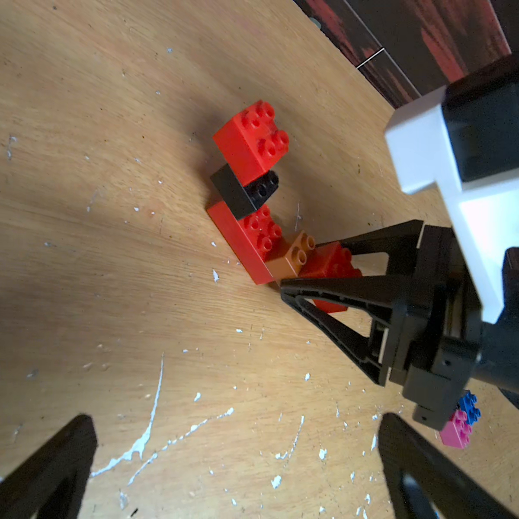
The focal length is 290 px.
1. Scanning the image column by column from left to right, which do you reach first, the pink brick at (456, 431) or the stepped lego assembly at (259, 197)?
the stepped lego assembly
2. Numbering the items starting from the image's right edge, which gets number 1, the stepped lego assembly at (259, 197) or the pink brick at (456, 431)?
the pink brick
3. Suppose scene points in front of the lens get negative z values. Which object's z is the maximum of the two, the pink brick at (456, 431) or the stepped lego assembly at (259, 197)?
the stepped lego assembly
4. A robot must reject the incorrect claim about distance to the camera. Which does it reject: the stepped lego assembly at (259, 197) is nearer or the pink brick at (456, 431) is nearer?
the pink brick is nearer
